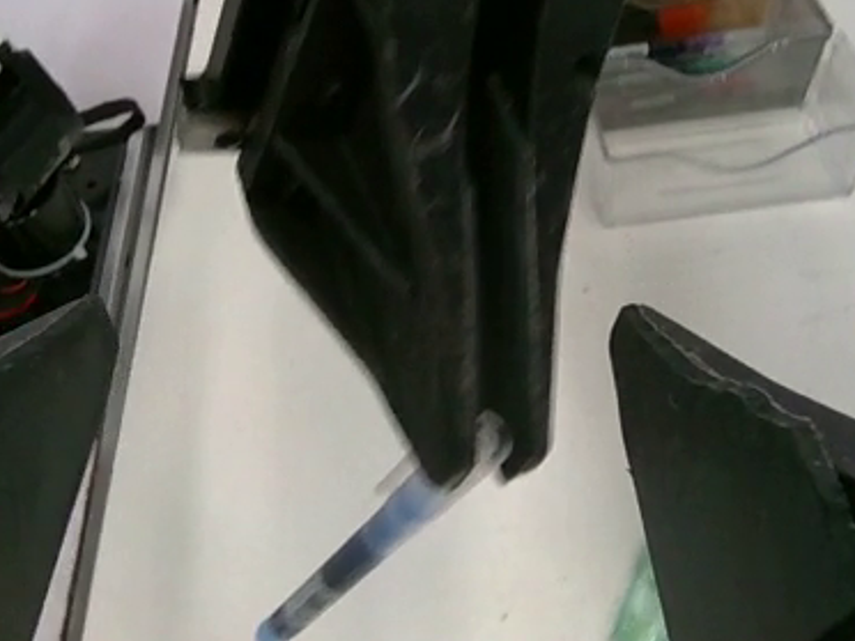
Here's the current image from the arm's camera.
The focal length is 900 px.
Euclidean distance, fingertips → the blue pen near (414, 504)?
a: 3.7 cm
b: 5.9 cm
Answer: b: 5.9 cm
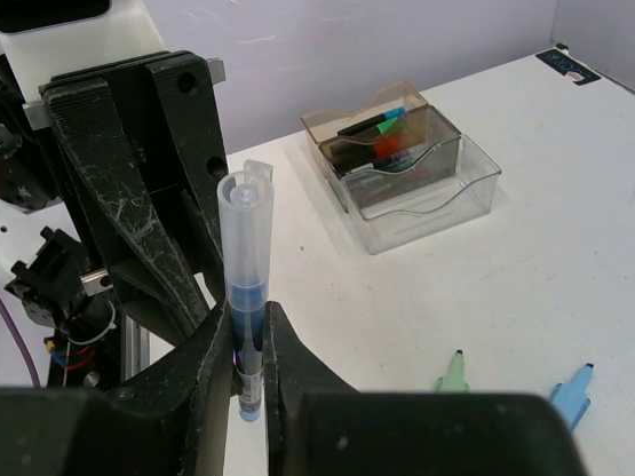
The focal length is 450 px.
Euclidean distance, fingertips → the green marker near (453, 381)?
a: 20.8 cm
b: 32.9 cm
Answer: b: 32.9 cm
